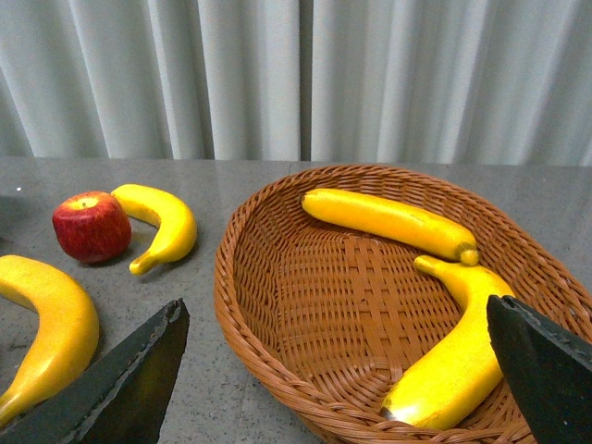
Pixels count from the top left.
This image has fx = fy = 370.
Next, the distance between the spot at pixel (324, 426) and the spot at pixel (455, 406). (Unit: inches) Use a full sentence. As the crow flies, the spot at pixel (324, 426) to the spot at pixel (455, 406) is 3 inches.
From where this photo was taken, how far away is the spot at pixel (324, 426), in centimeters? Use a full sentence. The range from the camera to the spot at pixel (324, 426) is 17 centimeters.
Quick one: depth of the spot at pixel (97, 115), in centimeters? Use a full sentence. The camera sees the spot at pixel (97, 115) at a depth of 65 centimeters.
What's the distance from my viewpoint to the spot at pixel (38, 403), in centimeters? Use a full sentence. The spot at pixel (38, 403) appears at a camera distance of 22 centimeters.
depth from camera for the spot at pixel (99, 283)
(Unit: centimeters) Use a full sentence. The z-distance from the camera to the spot at pixel (99, 283) is 35 centimeters.
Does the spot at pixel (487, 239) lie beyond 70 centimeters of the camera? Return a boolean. False
